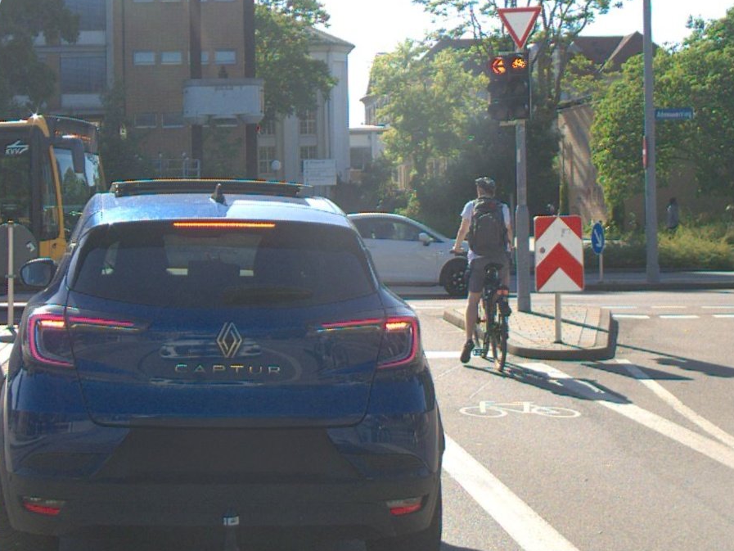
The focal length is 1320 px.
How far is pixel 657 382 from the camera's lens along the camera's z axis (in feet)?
38.8

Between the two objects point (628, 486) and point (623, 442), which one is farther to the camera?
point (623, 442)

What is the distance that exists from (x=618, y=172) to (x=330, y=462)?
153ft

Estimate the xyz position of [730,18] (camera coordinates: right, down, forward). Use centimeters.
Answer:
(1241, -844, 4676)

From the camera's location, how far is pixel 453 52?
74.2 metres

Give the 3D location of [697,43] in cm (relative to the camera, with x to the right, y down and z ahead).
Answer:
(1138, -767, 4702)

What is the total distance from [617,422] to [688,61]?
37379 mm

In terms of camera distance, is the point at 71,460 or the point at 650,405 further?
the point at 650,405

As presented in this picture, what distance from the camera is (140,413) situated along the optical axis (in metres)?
4.77

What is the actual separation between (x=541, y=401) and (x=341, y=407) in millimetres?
5930

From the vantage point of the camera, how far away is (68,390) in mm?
4802

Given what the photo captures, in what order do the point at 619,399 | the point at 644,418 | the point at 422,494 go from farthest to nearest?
the point at 619,399
the point at 644,418
the point at 422,494

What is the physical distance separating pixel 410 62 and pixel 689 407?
70.1 metres

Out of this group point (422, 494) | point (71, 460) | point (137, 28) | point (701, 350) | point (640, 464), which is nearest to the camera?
point (71, 460)

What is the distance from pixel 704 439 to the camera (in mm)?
9100

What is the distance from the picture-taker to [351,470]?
4.91 metres

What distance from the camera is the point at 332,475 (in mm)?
4933

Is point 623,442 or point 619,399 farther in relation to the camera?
point 619,399

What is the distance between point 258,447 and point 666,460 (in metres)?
4.14

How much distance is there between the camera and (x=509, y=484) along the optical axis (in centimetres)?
758

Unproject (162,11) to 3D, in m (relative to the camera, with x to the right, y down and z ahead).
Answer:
(-12.23, -15.11, 77.99)

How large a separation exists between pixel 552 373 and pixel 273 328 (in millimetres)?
7695

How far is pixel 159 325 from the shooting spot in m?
4.85
